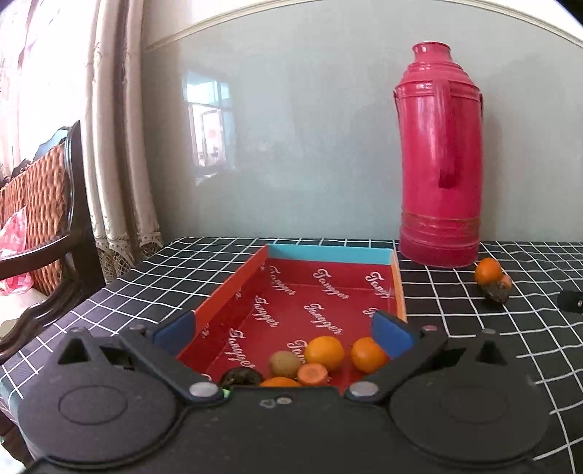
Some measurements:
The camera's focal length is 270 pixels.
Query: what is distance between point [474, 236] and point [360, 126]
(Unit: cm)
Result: around 29.0 cm
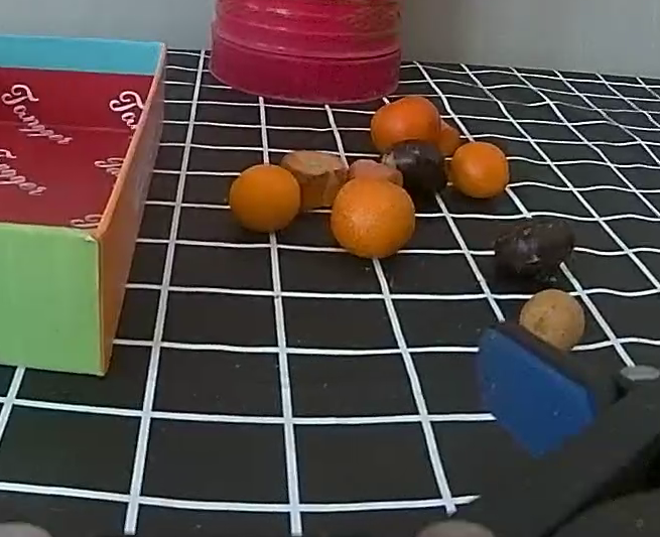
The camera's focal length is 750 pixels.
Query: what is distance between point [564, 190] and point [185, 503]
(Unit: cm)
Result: around 30.8 cm
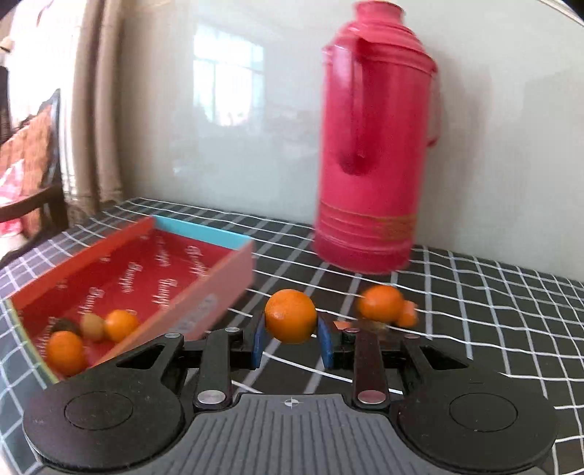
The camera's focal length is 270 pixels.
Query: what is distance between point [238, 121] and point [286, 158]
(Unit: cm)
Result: around 12.4 cm
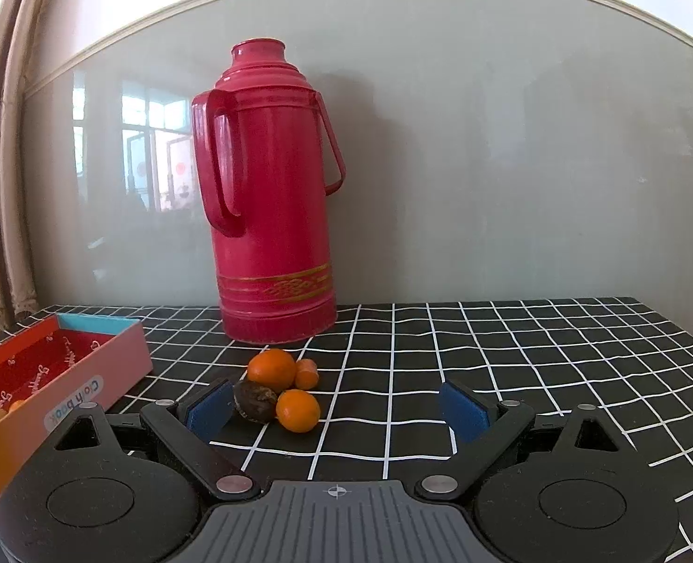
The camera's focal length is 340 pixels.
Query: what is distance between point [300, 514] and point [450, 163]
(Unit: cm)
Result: around 47.4 cm
